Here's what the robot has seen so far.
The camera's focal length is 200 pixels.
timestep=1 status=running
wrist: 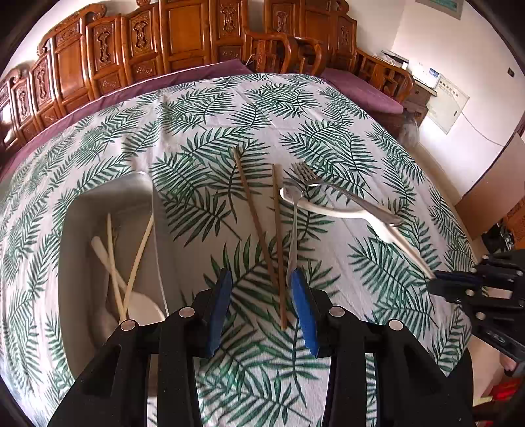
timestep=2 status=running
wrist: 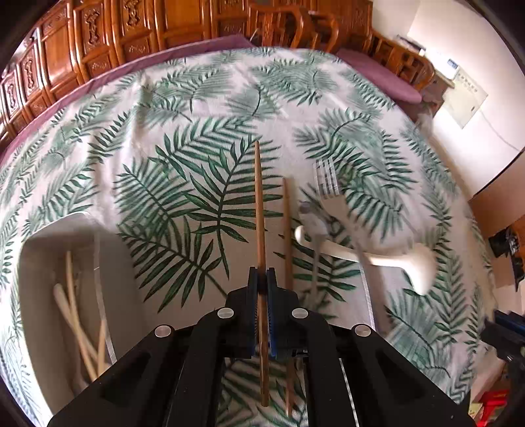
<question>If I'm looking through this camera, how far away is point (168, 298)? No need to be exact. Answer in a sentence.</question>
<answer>From where the picture was taken, point (168, 298) is about 14 cm away.</answer>
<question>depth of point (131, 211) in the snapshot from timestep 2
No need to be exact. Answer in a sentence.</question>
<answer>The camera is separated from point (131, 211) in the snapshot from timestep 2 by 16 cm.</answer>
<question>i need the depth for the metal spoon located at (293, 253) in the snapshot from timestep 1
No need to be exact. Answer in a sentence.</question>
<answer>The scene depth at the metal spoon located at (293, 253) in the snapshot from timestep 1 is 21 cm.</answer>
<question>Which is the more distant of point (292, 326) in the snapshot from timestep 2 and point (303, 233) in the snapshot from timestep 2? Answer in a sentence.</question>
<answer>Looking at point (292, 326) in the snapshot from timestep 2 and point (303, 233) in the snapshot from timestep 2, the one further back is point (303, 233) in the snapshot from timestep 2.</answer>
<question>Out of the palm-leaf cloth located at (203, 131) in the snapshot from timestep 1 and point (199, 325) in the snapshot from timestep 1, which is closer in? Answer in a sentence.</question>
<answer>Between the palm-leaf cloth located at (203, 131) in the snapshot from timestep 1 and point (199, 325) in the snapshot from timestep 1, the one more in the foreground is point (199, 325) in the snapshot from timestep 1.</answer>
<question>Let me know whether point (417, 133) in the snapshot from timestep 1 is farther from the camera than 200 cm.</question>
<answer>no</answer>
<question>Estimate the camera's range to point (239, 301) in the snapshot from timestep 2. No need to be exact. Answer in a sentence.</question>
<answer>From the lens, point (239, 301) in the snapshot from timestep 2 is about 9 cm away.</answer>
